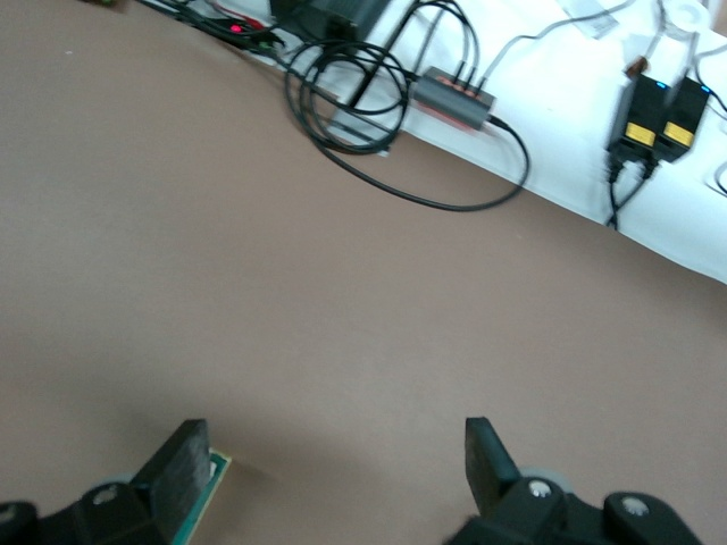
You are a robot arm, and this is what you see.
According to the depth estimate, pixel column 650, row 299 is 496 millimeters from the camera.
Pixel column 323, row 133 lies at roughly 507 millimeters from the camera.
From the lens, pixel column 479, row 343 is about 462 millimeters away.
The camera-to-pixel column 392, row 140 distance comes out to 517 millimeters.
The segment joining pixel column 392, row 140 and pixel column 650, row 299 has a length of 347 millimeters.
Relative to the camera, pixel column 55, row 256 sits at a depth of 444 millimeters.
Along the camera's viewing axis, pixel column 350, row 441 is 423 millimeters out.
